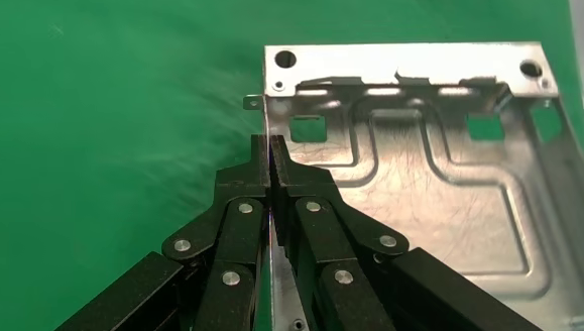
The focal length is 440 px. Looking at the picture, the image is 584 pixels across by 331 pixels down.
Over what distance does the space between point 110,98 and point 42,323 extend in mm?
94

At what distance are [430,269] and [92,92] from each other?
0.154 metres

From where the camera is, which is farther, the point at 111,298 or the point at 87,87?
the point at 87,87

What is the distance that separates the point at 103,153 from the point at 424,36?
17.3cm

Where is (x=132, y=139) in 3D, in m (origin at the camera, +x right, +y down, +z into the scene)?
(-0.069, -0.011, 0.185)

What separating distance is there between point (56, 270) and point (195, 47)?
114 mm

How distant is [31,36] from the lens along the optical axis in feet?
0.578

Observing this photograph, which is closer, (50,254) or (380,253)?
(380,253)

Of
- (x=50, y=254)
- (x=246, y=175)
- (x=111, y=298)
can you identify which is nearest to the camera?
(x=111, y=298)

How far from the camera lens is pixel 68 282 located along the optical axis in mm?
167

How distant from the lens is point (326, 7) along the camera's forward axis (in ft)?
0.750

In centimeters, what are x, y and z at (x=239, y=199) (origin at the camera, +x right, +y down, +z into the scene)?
(-1.5, 0.9, 12.0)

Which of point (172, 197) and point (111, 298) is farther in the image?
point (172, 197)

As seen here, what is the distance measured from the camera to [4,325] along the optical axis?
0.156m

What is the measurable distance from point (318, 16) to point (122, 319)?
18.6 cm

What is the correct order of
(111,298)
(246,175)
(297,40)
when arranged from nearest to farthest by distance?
1. (111,298)
2. (246,175)
3. (297,40)

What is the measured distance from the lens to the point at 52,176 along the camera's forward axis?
0.561 ft

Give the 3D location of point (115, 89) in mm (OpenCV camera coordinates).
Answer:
(-78, -34, 186)

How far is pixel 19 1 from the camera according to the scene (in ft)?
0.579

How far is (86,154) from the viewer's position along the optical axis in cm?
17.7

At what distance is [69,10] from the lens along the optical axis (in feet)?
0.603

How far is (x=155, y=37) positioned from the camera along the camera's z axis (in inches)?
7.71
